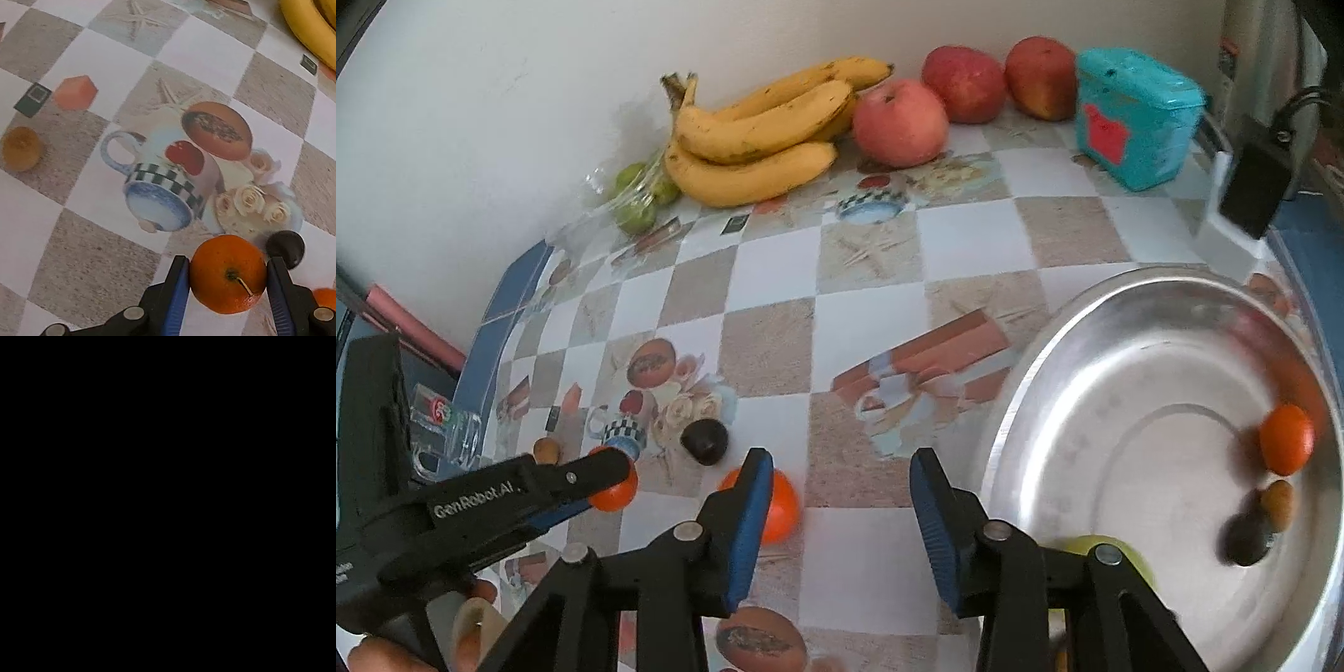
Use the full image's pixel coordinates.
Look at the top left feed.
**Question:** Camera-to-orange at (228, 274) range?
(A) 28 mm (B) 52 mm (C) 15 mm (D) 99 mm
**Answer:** (D)

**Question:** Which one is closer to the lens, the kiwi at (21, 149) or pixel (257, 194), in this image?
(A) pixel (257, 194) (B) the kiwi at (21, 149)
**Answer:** (B)

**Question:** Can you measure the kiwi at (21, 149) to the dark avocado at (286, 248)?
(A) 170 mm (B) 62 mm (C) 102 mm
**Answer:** (A)

